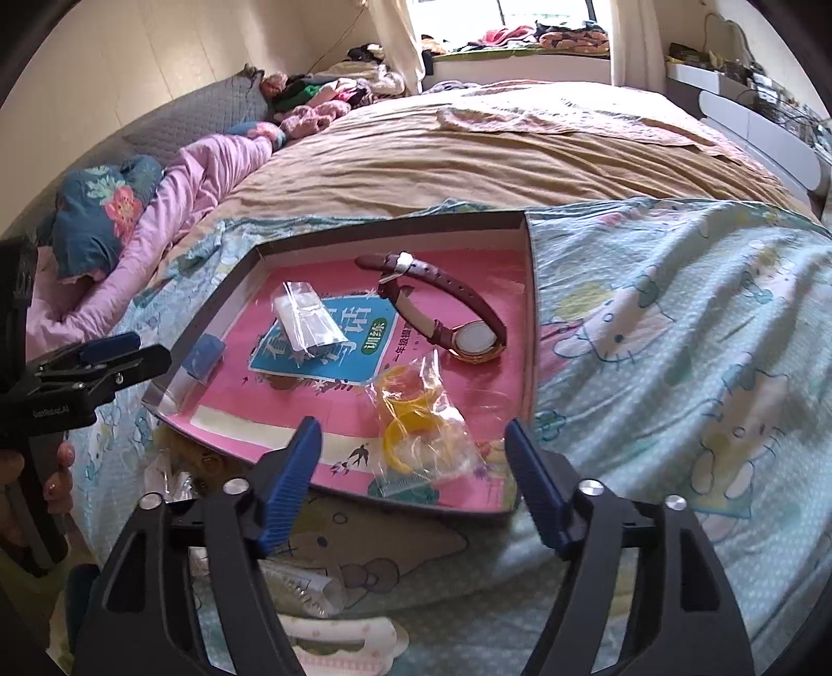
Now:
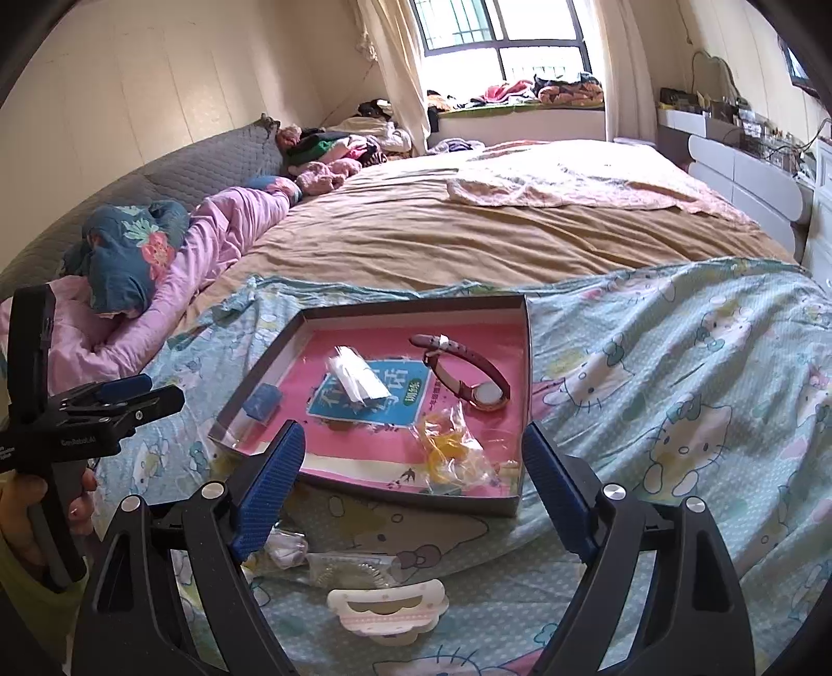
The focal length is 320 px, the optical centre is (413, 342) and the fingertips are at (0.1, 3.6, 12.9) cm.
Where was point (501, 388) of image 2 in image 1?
[494, 330]
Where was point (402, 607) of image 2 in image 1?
[339, 650]
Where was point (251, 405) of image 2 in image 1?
[189, 360]
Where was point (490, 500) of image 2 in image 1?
[468, 509]
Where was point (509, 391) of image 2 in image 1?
[506, 335]
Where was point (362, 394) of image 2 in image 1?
[307, 340]
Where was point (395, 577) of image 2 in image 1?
[335, 602]
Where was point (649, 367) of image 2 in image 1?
[694, 313]
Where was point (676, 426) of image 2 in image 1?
[733, 398]
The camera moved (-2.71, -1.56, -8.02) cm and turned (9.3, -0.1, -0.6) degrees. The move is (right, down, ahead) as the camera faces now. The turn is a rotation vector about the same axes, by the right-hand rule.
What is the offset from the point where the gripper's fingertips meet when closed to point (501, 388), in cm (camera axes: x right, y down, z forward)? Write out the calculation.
Same point in image 1: (494, 330)
Lens distortion: small
With the camera's turn undone = (494, 330) rotated by (-9.3, 0.1, 0.6) degrees = (495, 383)
Disparity in x = 495 - 501 = -6 px, too small to triangulate
Depth by eye ≈ 26.1 cm
Right of the camera ≈ 7.5 cm
Down from the camera ≈ 3.9 cm
Offset = (right, down, depth) - fingertips = (7.5, 3.9, 26.1) - (0.1, 3.6, 12.9) = (7.4, 0.3, 13.2) cm
Would the fingertips close on that exact spot? no
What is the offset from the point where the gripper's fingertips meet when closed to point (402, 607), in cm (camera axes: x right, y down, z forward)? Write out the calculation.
Same point in image 1: (339, 650)
Lens distortion: too large to triangulate
Depth by eye ≈ 14.4 cm
Right of the camera ≈ -0.7 cm
Down from the camera ≈ 16.1 cm
Offset = (right, down, depth) - fingertips = (-0.7, 16.1, 14.4) - (0.1, 3.6, 12.9) = (-0.8, 12.5, 1.5) cm
Would the fingertips close on that exact spot? no
